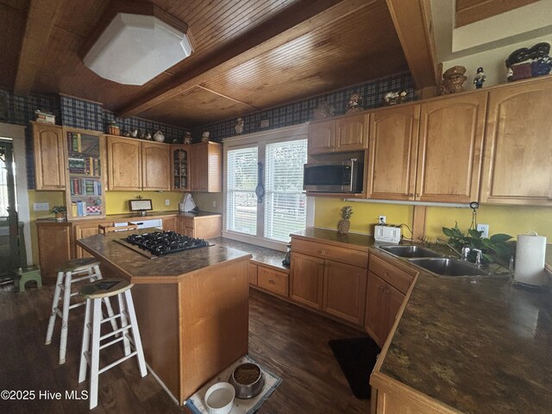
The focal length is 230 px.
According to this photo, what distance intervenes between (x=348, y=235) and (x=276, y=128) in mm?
1879

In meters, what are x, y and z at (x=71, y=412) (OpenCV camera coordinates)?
(-1.30, 1.31, 1.44)

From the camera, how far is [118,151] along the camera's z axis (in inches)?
152

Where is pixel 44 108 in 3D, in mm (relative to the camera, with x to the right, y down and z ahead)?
(-3409, -1454, 3342)

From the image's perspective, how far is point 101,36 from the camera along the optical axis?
1.82 metres

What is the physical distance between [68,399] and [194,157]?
3697 millimetres

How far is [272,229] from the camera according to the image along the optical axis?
3.62m

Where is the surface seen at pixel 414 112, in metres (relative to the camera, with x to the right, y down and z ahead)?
(1.26, -0.86, 2.07)

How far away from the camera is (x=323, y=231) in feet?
9.36

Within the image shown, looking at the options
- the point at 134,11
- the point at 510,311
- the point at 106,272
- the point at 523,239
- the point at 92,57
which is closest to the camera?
the point at 510,311

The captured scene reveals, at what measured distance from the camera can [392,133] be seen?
7.22 feet

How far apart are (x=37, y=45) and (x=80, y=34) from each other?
389 millimetres

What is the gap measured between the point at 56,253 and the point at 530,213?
5.42 meters

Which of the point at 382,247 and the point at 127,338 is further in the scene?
the point at 382,247

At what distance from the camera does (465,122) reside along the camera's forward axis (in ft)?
6.07

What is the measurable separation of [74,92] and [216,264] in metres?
3.55

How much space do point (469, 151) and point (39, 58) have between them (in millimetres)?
3999

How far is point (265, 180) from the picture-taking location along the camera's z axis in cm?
363

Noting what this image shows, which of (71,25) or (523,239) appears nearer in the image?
(523,239)

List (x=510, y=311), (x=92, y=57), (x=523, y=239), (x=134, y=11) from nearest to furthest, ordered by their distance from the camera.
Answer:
1. (x=510, y=311)
2. (x=523, y=239)
3. (x=134, y=11)
4. (x=92, y=57)

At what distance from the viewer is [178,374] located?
1.51 m

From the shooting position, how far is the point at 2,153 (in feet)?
9.97

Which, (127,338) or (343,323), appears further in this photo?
(343,323)
